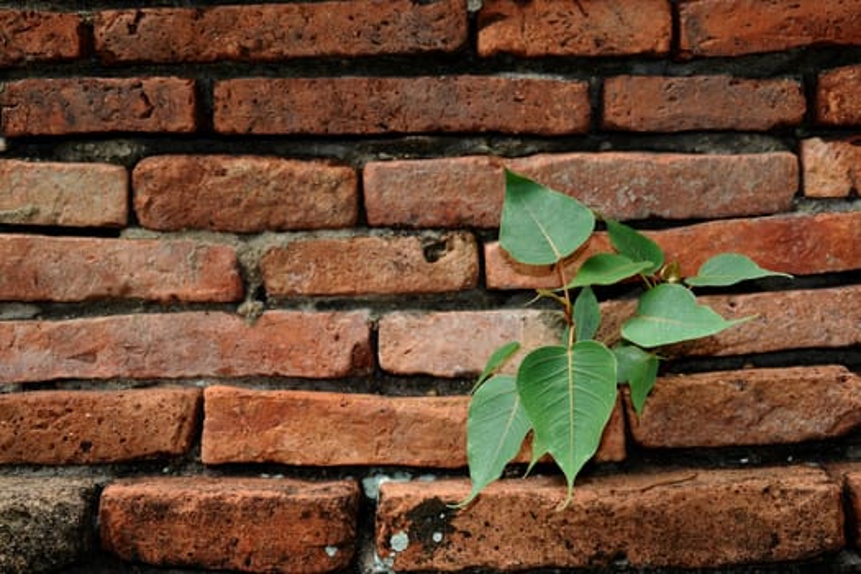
Input: how long the green leaf located at (569, 400) is?
Output: About 10.0cm.
Input: Tell me the distance from the viewpoint to the red brick located at (584, 182).
Output: About 83.1cm.
Input: Could you tell me the width of the green leaf located at (569, 400)?
Output: About 6.1cm.
Input: Camera-to-green plant located at (583, 361) range?
Output: About 77.0cm.
Input: Length of the red brick located at (584, 182) (longest side)?
Output: About 30.3cm.
